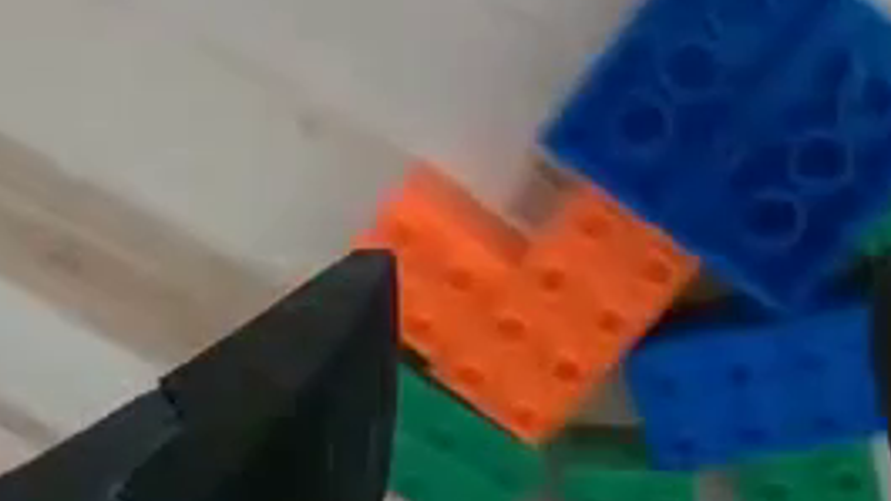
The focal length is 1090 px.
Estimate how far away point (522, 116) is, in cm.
25.4
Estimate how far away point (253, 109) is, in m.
0.264
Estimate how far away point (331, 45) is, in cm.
25.6
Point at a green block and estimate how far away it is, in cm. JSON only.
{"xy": [815, 499], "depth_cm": 25.2}
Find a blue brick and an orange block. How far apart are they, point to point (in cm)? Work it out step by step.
Blue brick: pixel (754, 388), depth ≈ 24.3 cm
Orange block: pixel (455, 243), depth ≈ 24.6 cm
Offset in the image plane ≈ 7.5 cm
Depth offset = 24.6 - 24.3 = 0.3 cm
Straight-line distance = √(offset in the image plane² + depth offset²) = √(7.5² + 0.3²) = 7.5 cm
